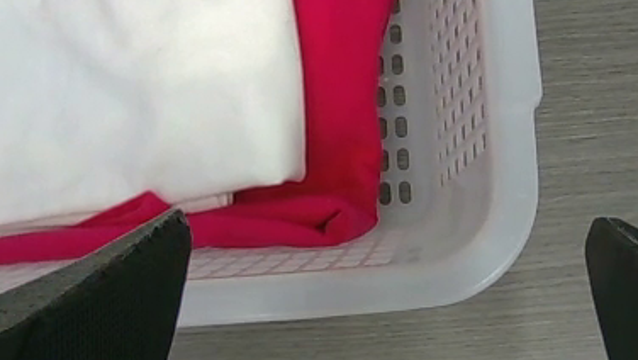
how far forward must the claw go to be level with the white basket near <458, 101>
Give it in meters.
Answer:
0.097 metres
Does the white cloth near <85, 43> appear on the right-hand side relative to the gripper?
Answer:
no
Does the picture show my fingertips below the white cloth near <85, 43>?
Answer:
yes
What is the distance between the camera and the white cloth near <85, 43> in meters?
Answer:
0.277 metres
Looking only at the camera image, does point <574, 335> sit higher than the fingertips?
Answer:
no
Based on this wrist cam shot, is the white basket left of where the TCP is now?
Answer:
no
